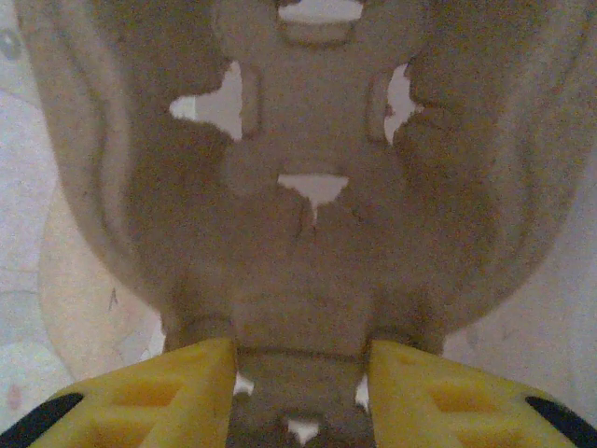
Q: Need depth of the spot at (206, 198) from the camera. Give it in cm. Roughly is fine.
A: About 10 centimetres from the camera.
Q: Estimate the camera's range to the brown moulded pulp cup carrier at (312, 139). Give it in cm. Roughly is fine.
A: About 11 centimetres from the camera.
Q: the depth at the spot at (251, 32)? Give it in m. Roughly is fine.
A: 0.10 metres, roughly.
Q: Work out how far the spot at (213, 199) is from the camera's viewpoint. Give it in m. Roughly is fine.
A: Its depth is about 0.10 metres.
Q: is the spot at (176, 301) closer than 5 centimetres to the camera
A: no
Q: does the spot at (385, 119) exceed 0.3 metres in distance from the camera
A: no
